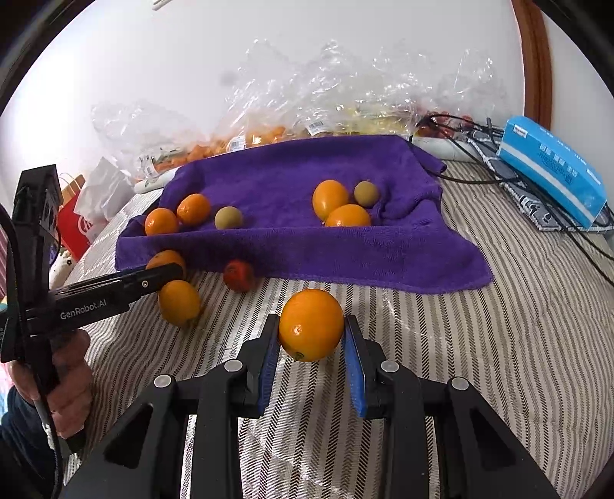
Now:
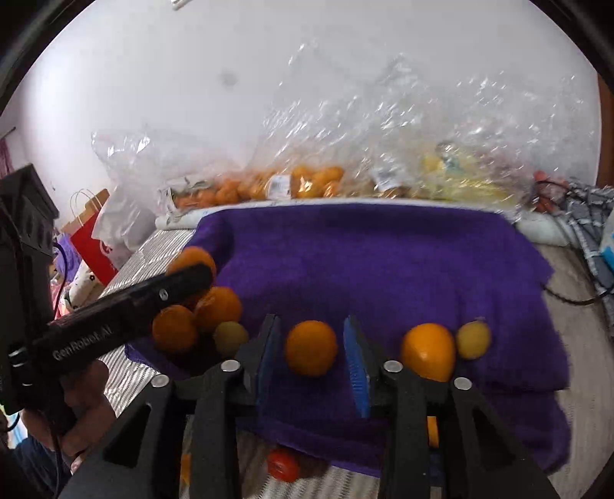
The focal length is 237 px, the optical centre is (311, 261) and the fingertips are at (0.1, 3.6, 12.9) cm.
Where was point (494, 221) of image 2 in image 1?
[393, 139]
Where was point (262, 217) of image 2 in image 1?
[224, 160]
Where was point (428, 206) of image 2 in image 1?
[343, 136]
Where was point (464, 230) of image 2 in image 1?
[371, 148]
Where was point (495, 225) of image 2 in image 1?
[393, 141]
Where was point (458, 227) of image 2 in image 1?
[366, 147]
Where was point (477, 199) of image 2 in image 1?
[383, 131]
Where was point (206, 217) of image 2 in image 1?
[182, 166]
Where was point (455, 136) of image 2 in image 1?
[370, 94]
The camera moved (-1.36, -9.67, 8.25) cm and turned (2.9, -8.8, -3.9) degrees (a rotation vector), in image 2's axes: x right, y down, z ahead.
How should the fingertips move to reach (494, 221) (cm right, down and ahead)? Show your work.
In image 1: (393, 139)
Lens distortion: too large to triangulate
Depth: about 16.3 cm
Right of the camera: about 16.3 cm
Down from the camera: about -3.6 cm
From the fingertips = (right, down, depth) - fingertips = (16.3, -3.6, 16.3) - (0.1, 3.6, 12.9) = (16.2, -7.2, 3.4) cm
Between the fingers? no
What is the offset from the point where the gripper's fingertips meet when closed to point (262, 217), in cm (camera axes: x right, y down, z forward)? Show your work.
In image 1: (224, 160)
Lens distortion: too large to triangulate
Depth: about 27.2 cm
Right of the camera: about -5.8 cm
Down from the camera: about -5.1 cm
From the fingertips = (right, down, depth) - fingertips = (-5.8, -5.1, 27.2) - (0.1, 3.6, 12.9) = (-5.9, -8.7, 14.3) cm
Between the fingers? no
